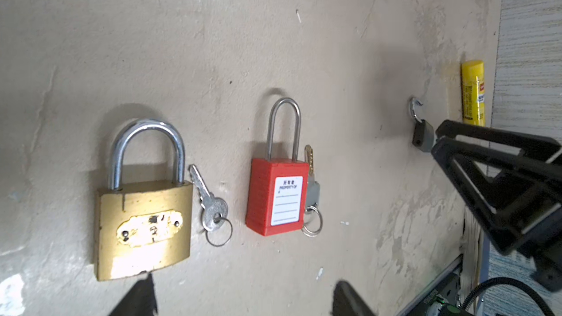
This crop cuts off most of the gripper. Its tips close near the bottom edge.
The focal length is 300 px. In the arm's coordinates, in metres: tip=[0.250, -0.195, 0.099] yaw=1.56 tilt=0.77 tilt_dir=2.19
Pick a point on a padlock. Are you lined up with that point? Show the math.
Padlock: at (143, 216)
Going straight down, the gripper lands at: (154, 233)
Error right in the picture ≈ -0.005 m
Error up in the picture ≈ 0.009 m
Picture right, in the arm's axes = (cos(yaw), sin(yaw)) = (cos(1.56), sin(1.56)) = (0.011, 1.000)
Picture up, in the arm's axes = (-sin(yaw), cos(yaw)) = (-1.000, 0.011)
Move = error right × picture right + error up × picture up = -0.005 × (0.011, 1.000) + 0.009 × (-1.000, 0.011) = (-0.009, -0.005) m
Target = tip + move = (0.250, -0.195) + (-0.009, -0.005) = (0.241, -0.200) m
Length of the move = √((-0.009)² + (-0.005)²) = 0.010 m
Lined up (within 0.02 m)? 0.010 < 0.02, so yes
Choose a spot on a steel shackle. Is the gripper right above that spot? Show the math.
Steel shackle: at (138, 125)
Going straight down, the gripper lands at: (154, 233)
Error right in the picture ≈ -0.006 m
Error up in the picture ≈ 0.050 m
Picture right, in the arm's axes = (cos(yaw), sin(yaw)) = (cos(1.56), sin(1.56)) = (0.011, 1.000)
Picture up, in the arm's axes = (-sin(yaw), cos(yaw)) = (-1.000, 0.011)
Move = error right × picture right + error up × picture up = -0.006 × (0.011, 1.000) + 0.050 × (-1.000, 0.011) = (-0.050, -0.005) m
Target = tip + move = (0.250, -0.195) + (-0.050, -0.005) = (0.200, -0.200) m
Length of the move = √((-0.050)² + (-0.005)²) = 0.050 m
Lined up (within 0.02 m)? 0.050 ≥ 0.02, so no
